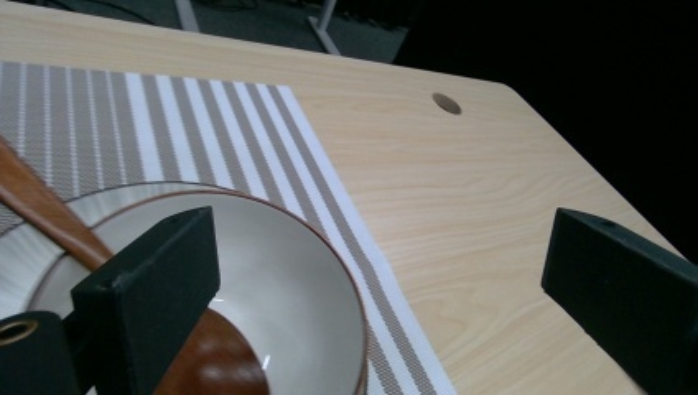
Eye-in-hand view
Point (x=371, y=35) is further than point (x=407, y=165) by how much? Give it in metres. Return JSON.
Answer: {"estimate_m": 2.062}
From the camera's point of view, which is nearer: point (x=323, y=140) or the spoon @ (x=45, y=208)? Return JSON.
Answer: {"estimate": "spoon @ (x=45, y=208)"}
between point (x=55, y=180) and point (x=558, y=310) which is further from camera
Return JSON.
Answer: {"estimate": "point (x=558, y=310)"}
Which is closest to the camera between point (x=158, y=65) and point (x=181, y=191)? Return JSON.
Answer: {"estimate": "point (x=181, y=191)"}
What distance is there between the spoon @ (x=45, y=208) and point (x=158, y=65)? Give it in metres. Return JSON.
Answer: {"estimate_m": 0.252}
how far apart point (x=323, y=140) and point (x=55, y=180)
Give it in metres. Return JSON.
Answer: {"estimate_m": 0.207}
